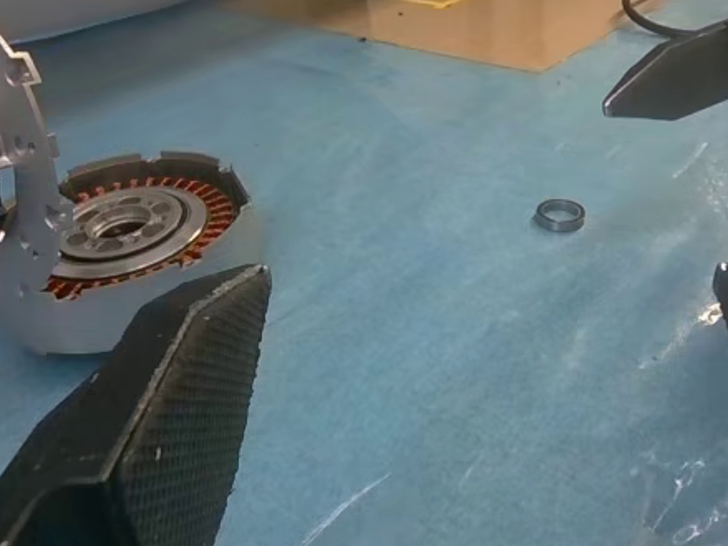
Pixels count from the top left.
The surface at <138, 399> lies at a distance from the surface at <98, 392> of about 5 millimetres.
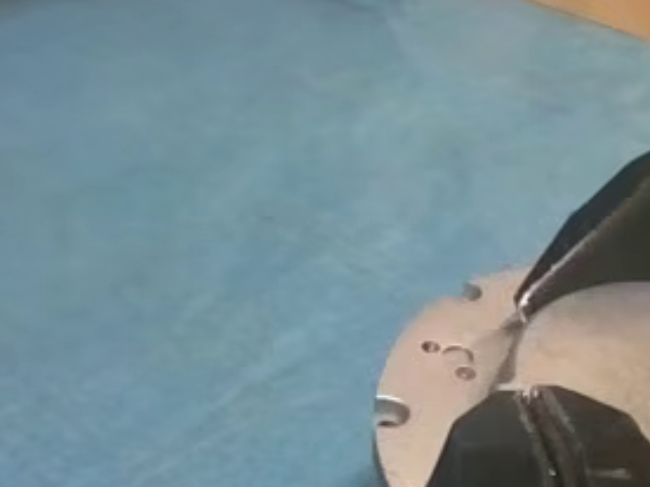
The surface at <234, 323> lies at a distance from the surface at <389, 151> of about 104 millimetres.
